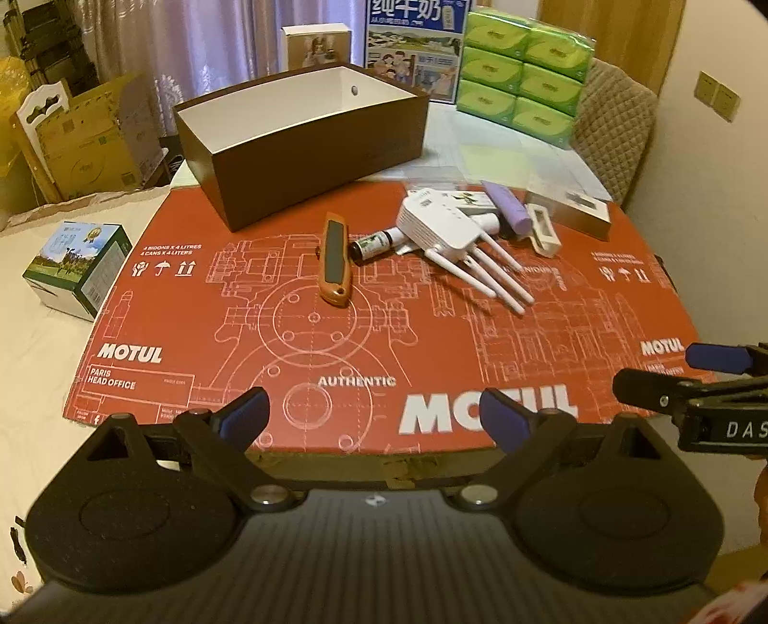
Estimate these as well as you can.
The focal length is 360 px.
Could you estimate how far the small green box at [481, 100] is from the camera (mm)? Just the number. 669
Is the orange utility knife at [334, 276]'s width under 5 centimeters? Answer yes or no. Yes.
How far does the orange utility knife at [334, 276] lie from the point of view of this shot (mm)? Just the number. 366
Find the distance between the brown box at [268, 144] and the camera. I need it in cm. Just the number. 37.5
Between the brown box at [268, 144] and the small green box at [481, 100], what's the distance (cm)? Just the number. 53.0
